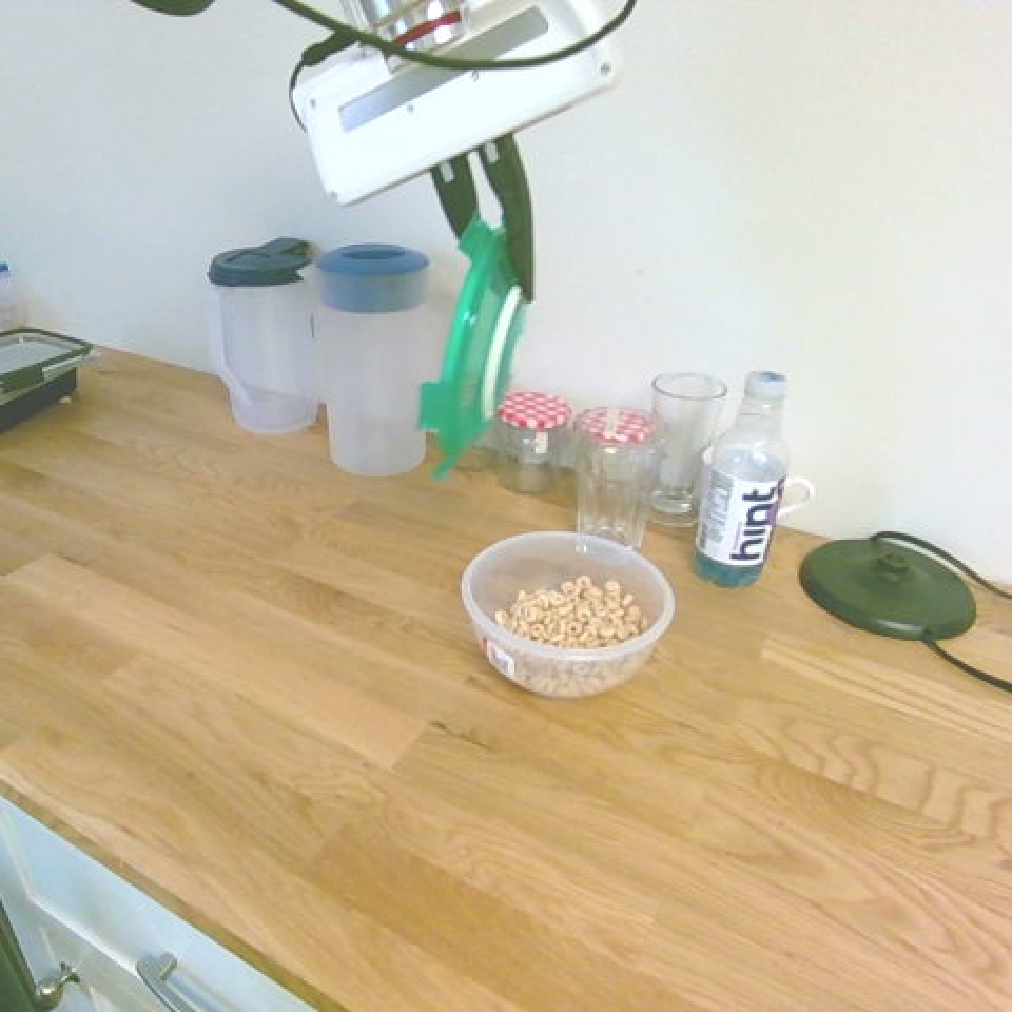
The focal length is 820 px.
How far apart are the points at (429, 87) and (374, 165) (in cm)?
5.8
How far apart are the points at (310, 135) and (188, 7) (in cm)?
9.7
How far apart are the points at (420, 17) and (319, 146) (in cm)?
10.3
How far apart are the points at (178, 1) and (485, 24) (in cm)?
17.2
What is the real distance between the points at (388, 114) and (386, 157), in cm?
2.4
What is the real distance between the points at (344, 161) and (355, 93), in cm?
4.0
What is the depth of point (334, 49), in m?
0.513
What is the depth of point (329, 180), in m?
0.537
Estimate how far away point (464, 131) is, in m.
0.492
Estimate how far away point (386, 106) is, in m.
0.503
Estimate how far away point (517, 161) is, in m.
0.511
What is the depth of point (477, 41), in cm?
47.1
